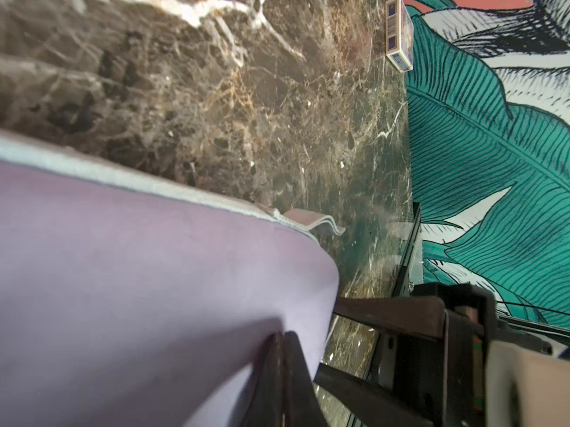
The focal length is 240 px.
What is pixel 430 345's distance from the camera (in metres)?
0.135

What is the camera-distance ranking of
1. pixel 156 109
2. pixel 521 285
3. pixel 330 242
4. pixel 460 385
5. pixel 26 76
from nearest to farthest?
pixel 26 76 < pixel 156 109 < pixel 460 385 < pixel 330 242 < pixel 521 285

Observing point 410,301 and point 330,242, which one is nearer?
point 410,301

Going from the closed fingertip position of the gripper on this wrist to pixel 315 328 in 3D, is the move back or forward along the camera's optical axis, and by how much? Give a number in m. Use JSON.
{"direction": "forward", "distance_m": 0.023}

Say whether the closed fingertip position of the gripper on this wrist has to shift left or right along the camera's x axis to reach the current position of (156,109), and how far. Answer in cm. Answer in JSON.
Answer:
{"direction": "left", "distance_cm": 4.4}

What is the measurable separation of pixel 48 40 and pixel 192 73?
0.044 meters

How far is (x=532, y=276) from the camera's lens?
0.537 metres

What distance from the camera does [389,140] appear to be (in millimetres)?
350

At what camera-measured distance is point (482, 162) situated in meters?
0.490

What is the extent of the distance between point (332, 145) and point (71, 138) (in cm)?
17.2

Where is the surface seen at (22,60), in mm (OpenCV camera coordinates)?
(-67, -36, 58)

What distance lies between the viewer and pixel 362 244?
0.273m

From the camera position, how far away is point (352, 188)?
0.242 m

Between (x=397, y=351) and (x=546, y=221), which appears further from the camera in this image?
(x=546, y=221)

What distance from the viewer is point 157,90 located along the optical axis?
0.278 feet

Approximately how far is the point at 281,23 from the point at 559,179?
578 mm

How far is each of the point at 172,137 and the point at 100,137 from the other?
2.4 cm

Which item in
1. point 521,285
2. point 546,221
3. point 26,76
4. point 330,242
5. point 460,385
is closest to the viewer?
point 26,76

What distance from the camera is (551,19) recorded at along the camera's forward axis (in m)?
0.369

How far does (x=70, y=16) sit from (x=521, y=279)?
0.786 meters

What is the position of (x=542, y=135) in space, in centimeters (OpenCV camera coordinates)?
(44.7, -12.8, 42.7)

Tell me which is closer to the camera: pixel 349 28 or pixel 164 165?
pixel 164 165

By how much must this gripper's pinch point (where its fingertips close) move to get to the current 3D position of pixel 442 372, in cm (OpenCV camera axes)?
(8.1, 2.6, 2.7)

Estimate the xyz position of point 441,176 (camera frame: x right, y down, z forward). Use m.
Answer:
(0.344, -0.077, 0.540)

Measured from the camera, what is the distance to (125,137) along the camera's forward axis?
0.254ft

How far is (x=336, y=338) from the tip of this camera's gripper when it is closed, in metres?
0.149

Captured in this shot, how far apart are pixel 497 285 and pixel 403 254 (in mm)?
321
